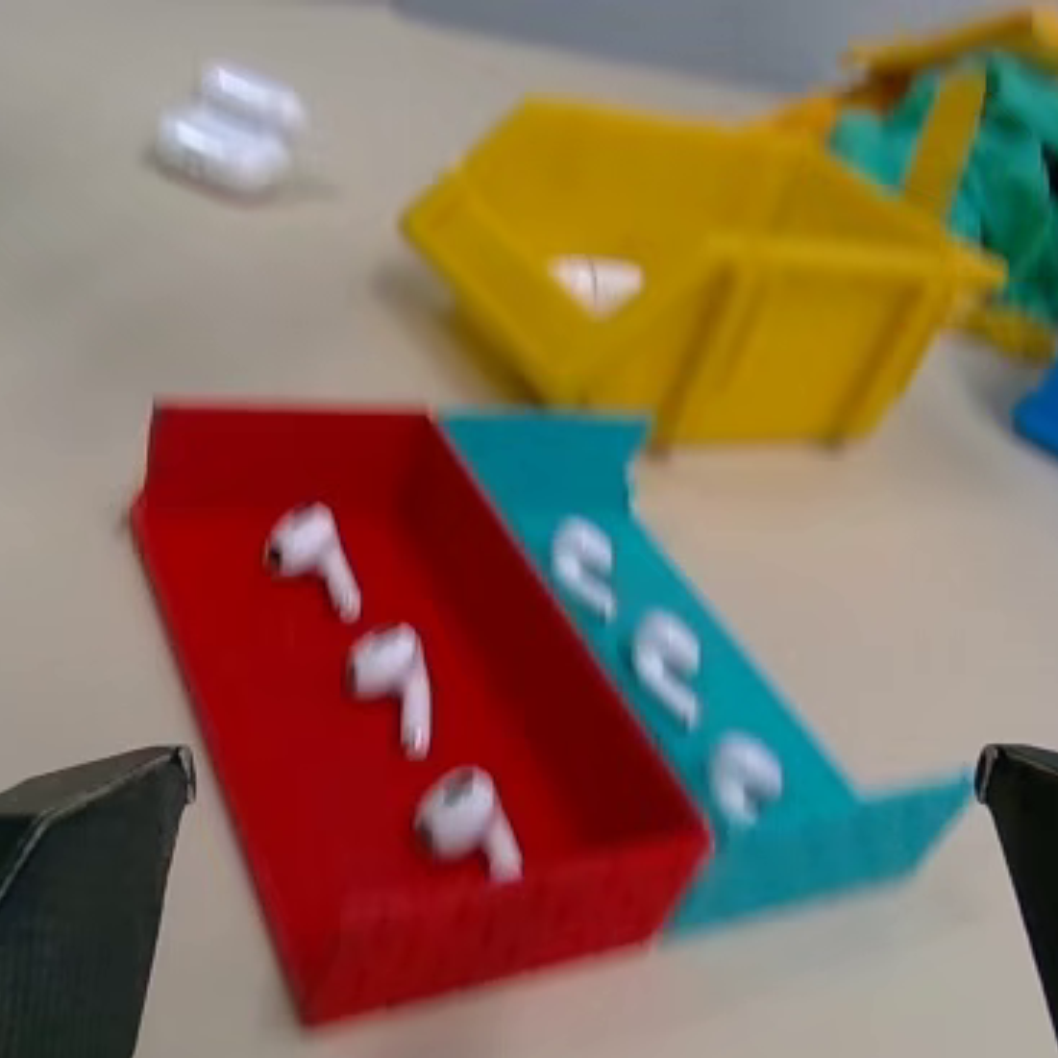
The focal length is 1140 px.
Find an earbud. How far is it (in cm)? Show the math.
Location: (456, 820)
Opposite edges: (426, 847), (504, 816)
Apparent size = √((504 - 426)² + (847 - 816)²) = 84 px
Real size ≈ 1.7 cm
Distance = focal length × real size / apparent size = 1140 × 1.7 / 84 = 23.1 cm
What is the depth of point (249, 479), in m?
0.292
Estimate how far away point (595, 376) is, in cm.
35.6
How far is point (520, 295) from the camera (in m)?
0.377
